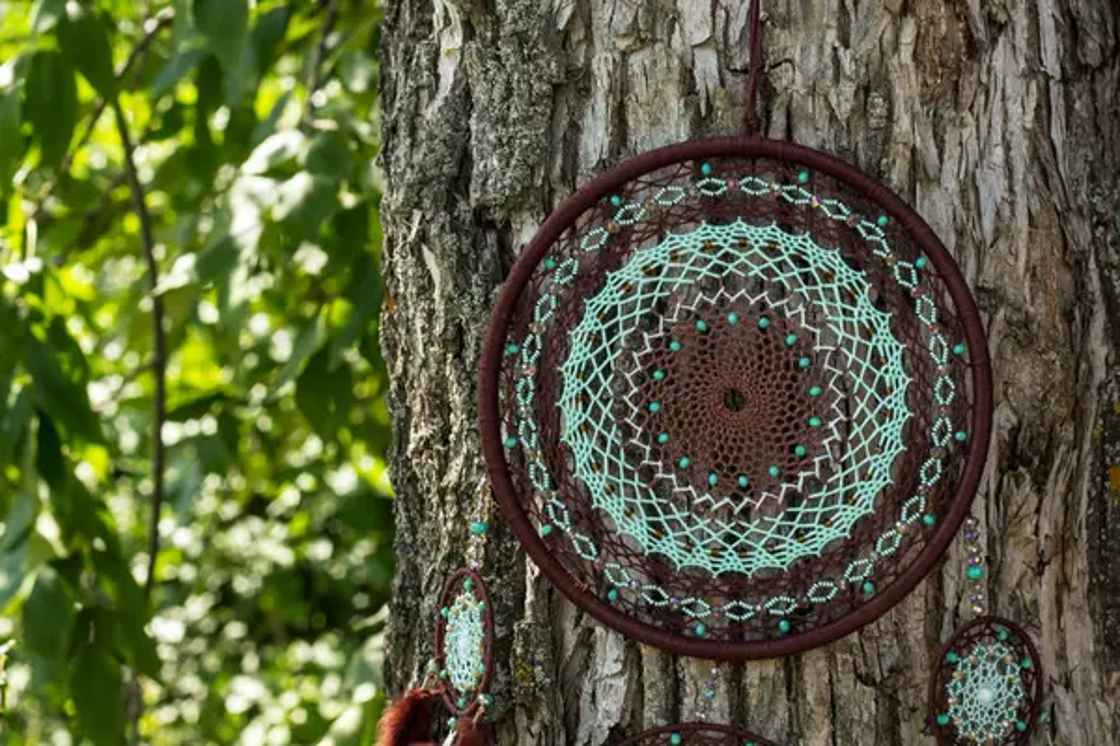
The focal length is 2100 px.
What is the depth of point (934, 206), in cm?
124.4
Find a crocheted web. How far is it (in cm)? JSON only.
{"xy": [736, 400], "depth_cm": 121.8}
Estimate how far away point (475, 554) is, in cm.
128.3
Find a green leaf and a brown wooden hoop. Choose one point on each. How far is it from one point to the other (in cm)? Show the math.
Green leaf: pixel (53, 103), depth: about 165.0 cm
Brown wooden hoop: pixel (495, 394), depth: about 123.7 cm
Difference across the image: about 42.4 cm
Depth difference = 165.0 - 123.7 = 41.3 cm
Total distance = sqrt(difference across the image^2 + depth difference^2) = sqrt(42.4^2 + 41.3^2) = 59.2 cm
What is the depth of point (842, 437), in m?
1.224
